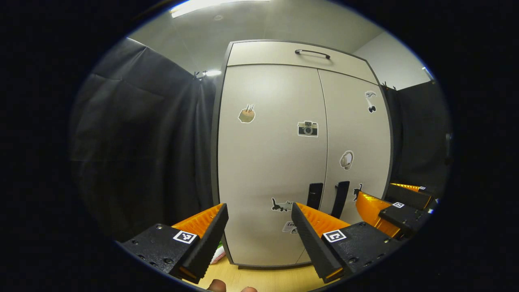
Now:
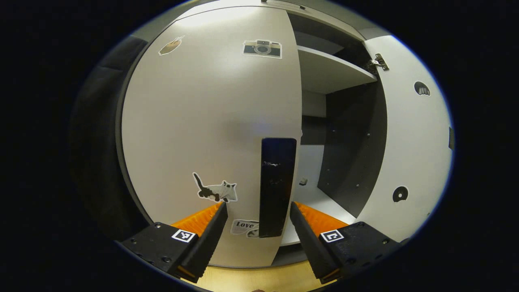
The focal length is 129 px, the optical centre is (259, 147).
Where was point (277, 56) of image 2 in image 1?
[315, 135]
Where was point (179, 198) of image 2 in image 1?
[258, 211]
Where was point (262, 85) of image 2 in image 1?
[308, 155]
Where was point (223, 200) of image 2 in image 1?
[284, 210]
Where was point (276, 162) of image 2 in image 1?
[315, 192]
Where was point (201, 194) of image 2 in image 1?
[273, 208]
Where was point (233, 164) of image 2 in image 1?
[293, 192]
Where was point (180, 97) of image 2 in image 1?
[266, 160]
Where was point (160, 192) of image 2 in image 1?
[244, 209]
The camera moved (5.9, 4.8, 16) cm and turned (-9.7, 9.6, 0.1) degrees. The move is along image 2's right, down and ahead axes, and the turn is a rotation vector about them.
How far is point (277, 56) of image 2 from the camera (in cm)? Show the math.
Match in image 1: (315, 135)
Lens distortion: too large to triangulate
Estimated depth ≈ 12.0 cm
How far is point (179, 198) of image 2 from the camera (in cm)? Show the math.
Match in image 1: (258, 211)
Lens distortion: too large to triangulate
Estimated depth ≈ 14.2 cm
